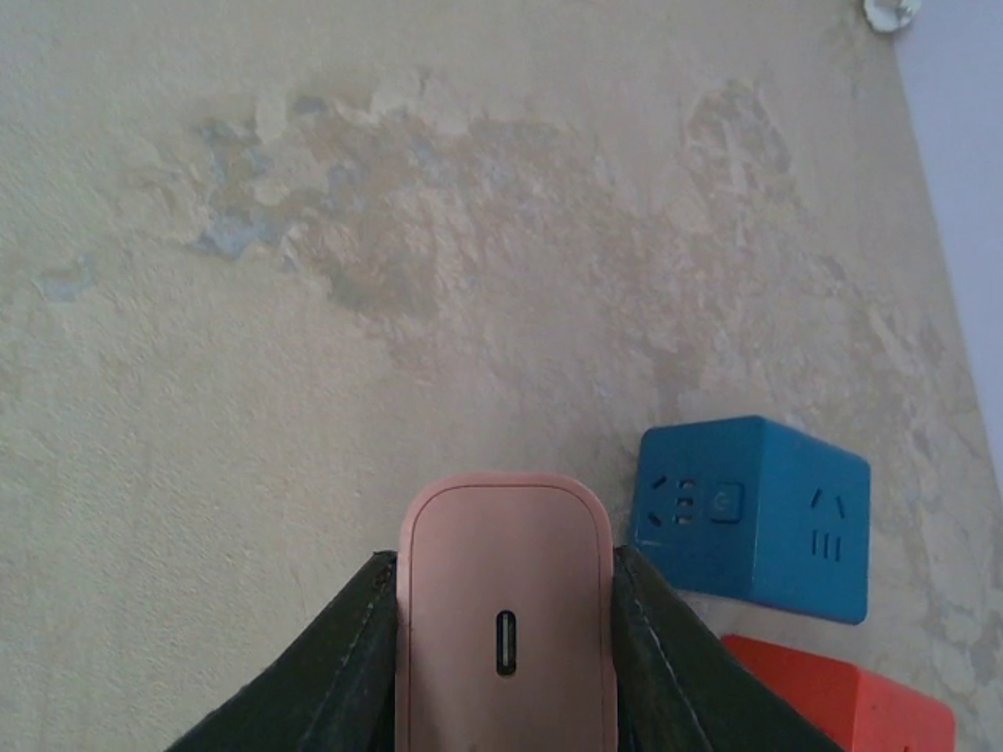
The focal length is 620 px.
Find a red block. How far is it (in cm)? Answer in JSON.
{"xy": [869, 713], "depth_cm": 19.8}
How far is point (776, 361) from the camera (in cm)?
29.7
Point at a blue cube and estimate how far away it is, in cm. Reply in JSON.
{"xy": [749, 508], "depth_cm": 19.1}
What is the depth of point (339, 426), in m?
0.189
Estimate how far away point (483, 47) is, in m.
0.240
